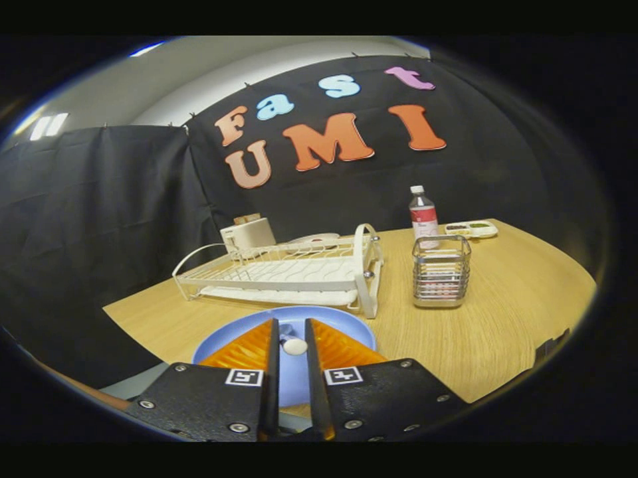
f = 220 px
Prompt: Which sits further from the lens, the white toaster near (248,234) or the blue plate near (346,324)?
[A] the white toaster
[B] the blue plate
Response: A

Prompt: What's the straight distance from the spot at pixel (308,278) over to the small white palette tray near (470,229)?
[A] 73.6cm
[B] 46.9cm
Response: B

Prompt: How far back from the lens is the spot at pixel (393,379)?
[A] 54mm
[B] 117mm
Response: A

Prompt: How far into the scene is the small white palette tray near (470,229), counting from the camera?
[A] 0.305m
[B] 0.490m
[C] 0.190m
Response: B

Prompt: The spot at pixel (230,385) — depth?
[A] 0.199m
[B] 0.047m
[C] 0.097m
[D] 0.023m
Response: B

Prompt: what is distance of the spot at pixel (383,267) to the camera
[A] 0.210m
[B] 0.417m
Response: B

